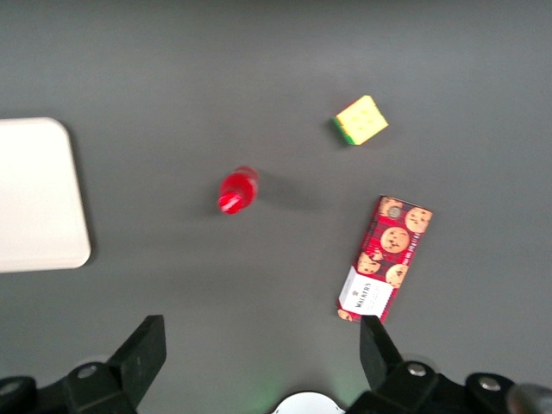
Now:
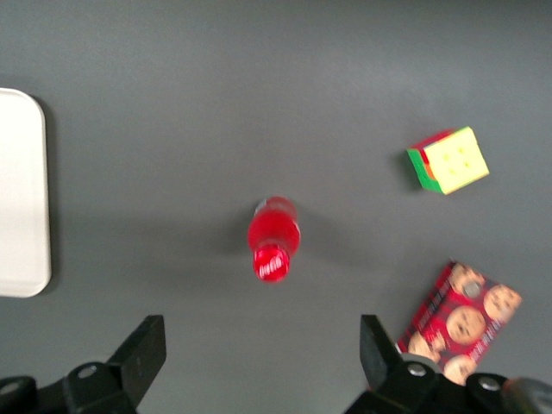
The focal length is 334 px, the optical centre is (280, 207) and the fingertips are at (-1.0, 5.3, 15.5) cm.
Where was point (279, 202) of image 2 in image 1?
[243, 169]
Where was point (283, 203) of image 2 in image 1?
[247, 170]
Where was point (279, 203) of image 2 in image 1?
[243, 170]
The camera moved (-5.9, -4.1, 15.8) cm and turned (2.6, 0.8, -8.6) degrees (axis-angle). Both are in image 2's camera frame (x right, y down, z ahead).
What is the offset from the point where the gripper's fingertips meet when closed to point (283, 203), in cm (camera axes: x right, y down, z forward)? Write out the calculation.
Match in image 1: (247, 170)
Lens distortion: small
Without the rotation = (247, 170) rotated by (-2.6, -0.8, 8.6) degrees = (247, 180)
Shift in x = 247 - 283 = -36 px
Pixels from centre = 247 - 280 = -33 px
Depth = (focal length * move right - pixels from centre * move ahead) / shift = (334 * (-5.9) - (-33) * 15.8) / (-36) = (-1970.6 - (-521.4)) / (-36) = -1449.2 / (-36) = 40.3 cm
Right of the camera = (x - centre x) * depth / focal length = (283 - 280) * 40.3 / 334 = 0.4 cm
Down from the camera = (y - centre y) * depth / focal length = (203 - 207) * 40.3 / 334 = -0.5 cm
From the fingertips = (right, down, depth) - fingertips = (0.4, -0.5, 40.3) - (-1.0, 5.3, 15.5) = (1.4, -5.8, 24.8) cm
Is that point where the fingertips would close? no
